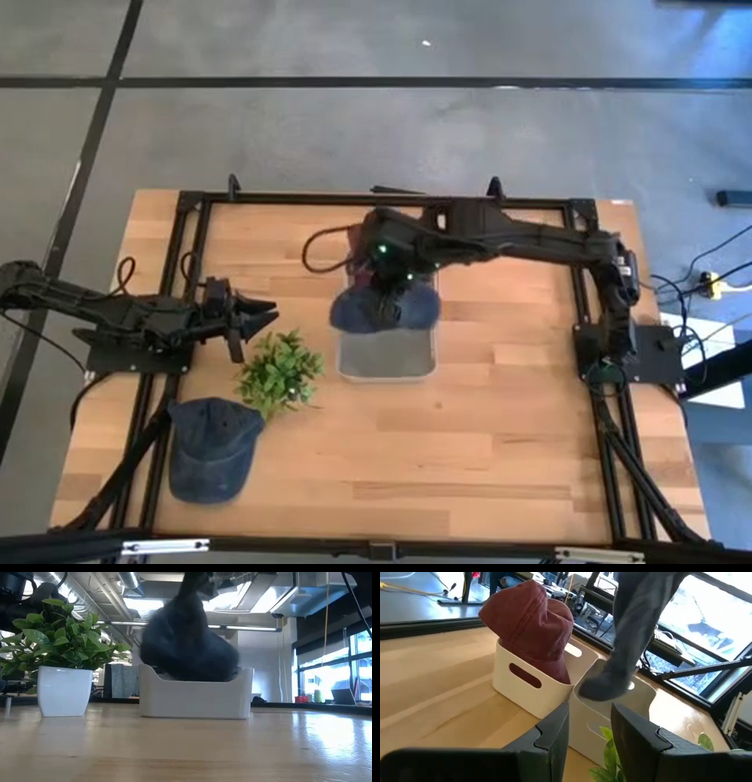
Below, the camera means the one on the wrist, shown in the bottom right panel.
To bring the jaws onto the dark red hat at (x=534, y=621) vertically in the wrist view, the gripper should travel 3.9 centimeters up.
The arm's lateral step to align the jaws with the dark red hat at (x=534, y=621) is 5.9 centimeters to the left.
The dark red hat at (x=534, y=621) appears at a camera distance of 27.4 centimeters.
